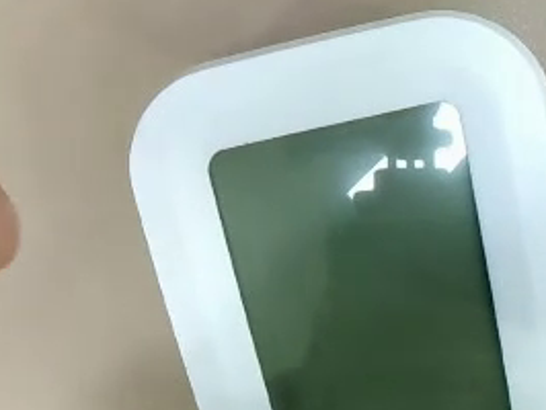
Query: distance camera the spot at pixel x=528, y=199
[A] 4 in
[B] 9 in
Result: A
Query: distance camera the spot at pixel x=415, y=83
[A] 8 in
[B] 4 in
[C] 15 in
Result: B
Query: distance camera the spot at pixel x=512, y=285
[A] 2 in
[B] 4 in
[C] 1 in
[D] 9 in
Result: B
Query: distance camera the spot at pixel x=325, y=302
[A] 3 in
[B] 5 in
[C] 8 in
[D] 13 in
Result: B
